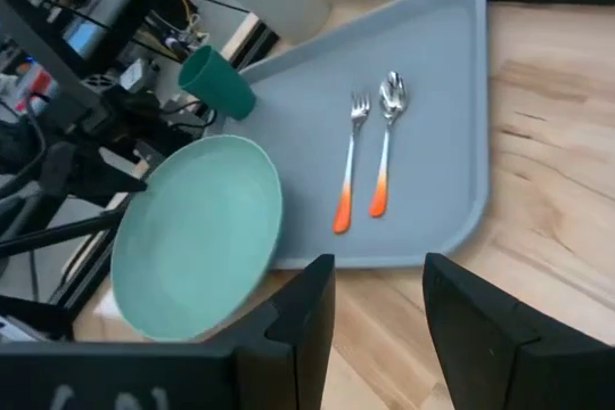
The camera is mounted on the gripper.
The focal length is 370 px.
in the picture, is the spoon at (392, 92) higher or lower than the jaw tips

Higher.

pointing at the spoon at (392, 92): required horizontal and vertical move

4.3 centimetres right and 3.0 centimetres up.

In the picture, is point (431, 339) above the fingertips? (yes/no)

No.

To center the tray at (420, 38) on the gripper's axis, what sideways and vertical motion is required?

8.3 centimetres right and 9.2 centimetres up.

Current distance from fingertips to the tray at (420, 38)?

Roughly 43.0 centimetres.

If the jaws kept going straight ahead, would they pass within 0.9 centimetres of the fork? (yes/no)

No.

